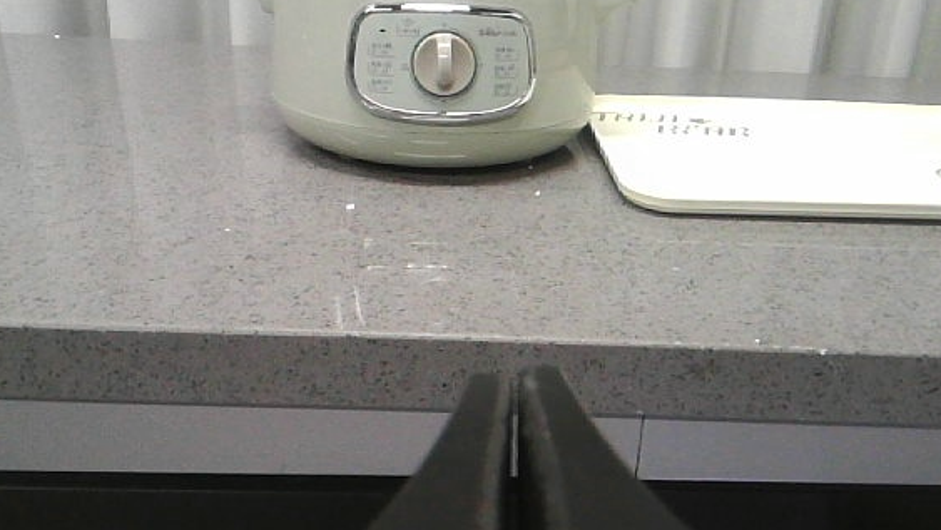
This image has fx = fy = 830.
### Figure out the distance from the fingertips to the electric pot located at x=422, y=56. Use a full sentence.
From the end effector fingertips to the electric pot located at x=422, y=56 it is 40.9cm.

